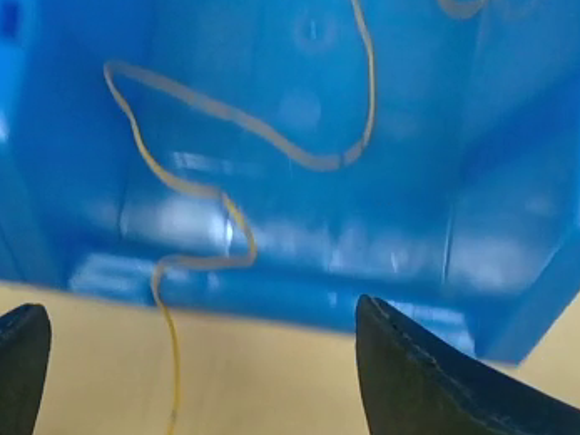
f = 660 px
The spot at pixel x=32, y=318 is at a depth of 13.2cm.
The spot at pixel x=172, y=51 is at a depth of 26.6cm.
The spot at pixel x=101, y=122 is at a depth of 22.3cm.
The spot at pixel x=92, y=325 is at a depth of 25.8cm.
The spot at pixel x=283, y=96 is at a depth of 26.5cm.
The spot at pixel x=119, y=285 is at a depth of 20.7cm.
